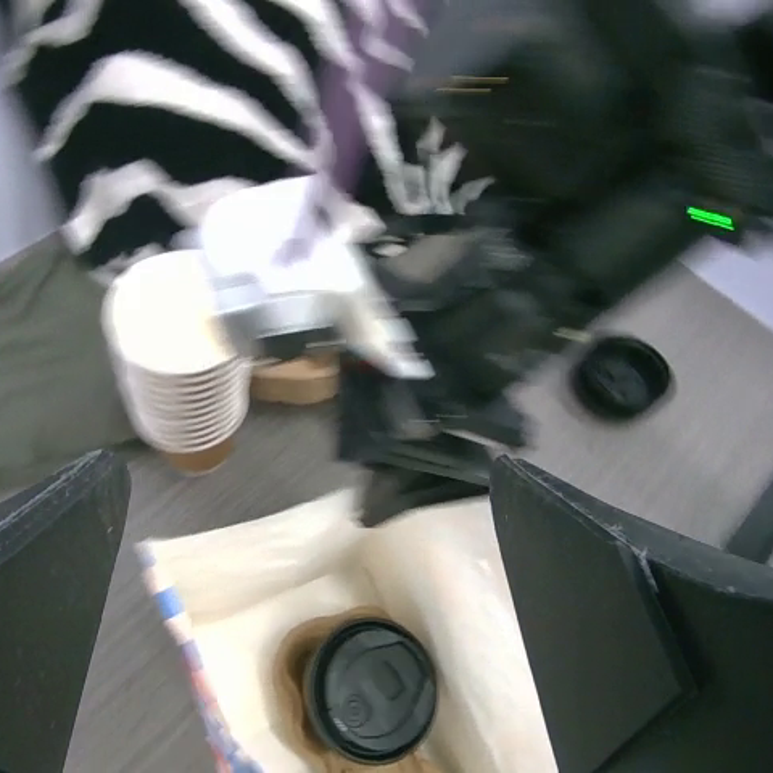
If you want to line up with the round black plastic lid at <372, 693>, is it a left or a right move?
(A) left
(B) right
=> B
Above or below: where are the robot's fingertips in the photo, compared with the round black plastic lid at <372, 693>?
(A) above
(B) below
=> A
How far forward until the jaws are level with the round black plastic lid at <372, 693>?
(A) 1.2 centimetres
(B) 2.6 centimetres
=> B
